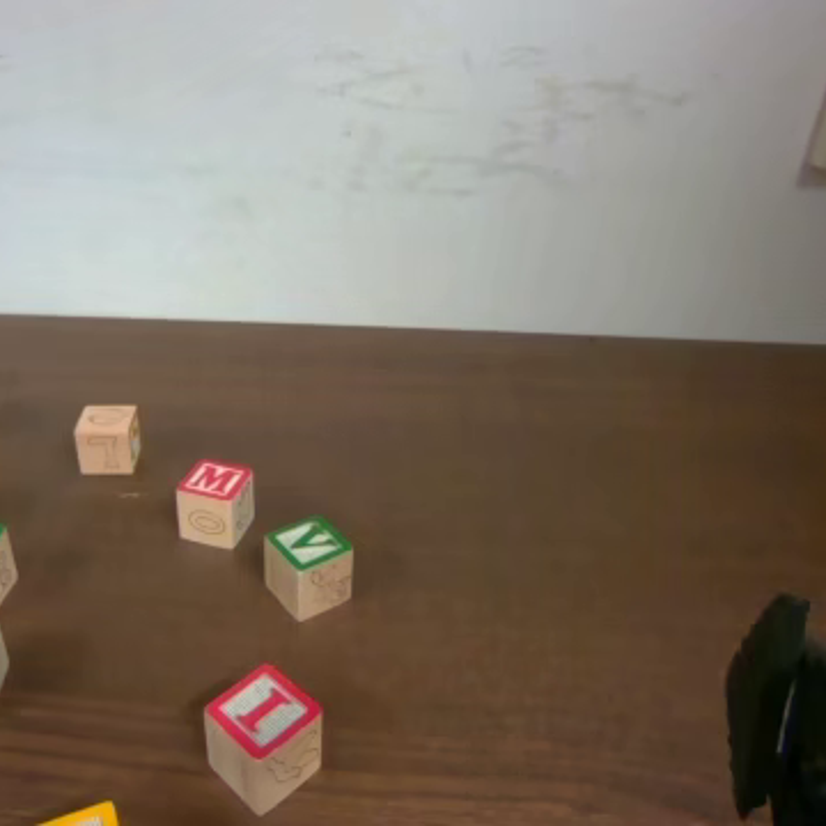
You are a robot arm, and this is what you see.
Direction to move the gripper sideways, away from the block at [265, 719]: right.
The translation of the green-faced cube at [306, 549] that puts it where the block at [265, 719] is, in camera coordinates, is 1 inch left, 2 inches down and 3 inches back.
